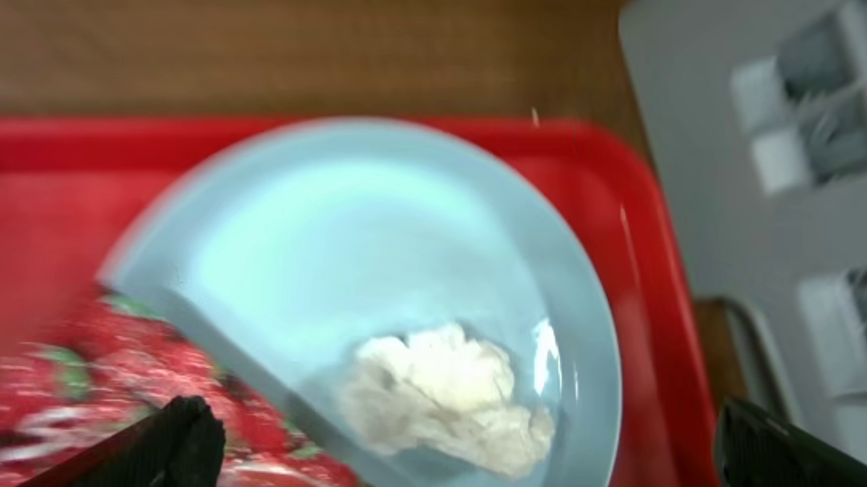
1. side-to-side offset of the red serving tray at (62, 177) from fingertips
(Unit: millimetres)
Left by 134 mm.
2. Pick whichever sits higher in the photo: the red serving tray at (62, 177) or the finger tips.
The red serving tray at (62, 177).
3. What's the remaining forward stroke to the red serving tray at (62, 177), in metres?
Roughly 0.090 m.
